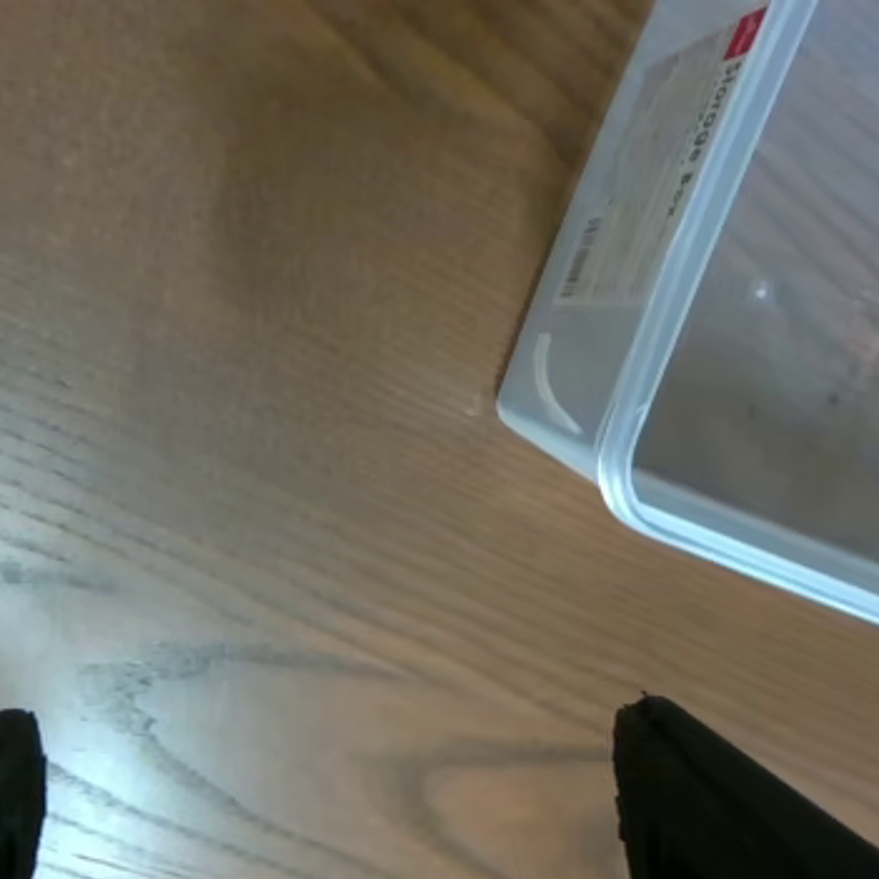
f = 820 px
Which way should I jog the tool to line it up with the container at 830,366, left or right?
right
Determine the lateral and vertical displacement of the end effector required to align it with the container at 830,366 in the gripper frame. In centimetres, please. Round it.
right by 19; down by 4
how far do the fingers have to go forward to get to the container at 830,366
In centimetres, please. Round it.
23
